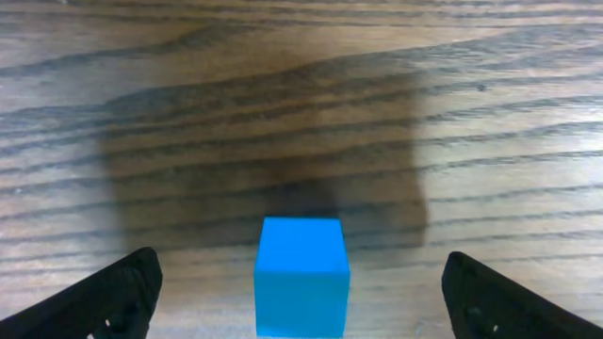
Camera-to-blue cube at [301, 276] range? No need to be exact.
~82 mm
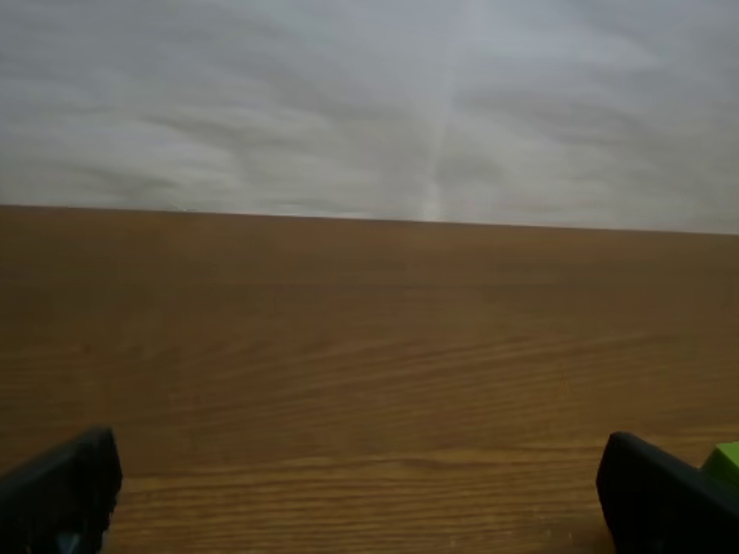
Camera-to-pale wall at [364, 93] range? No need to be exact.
~594 mm
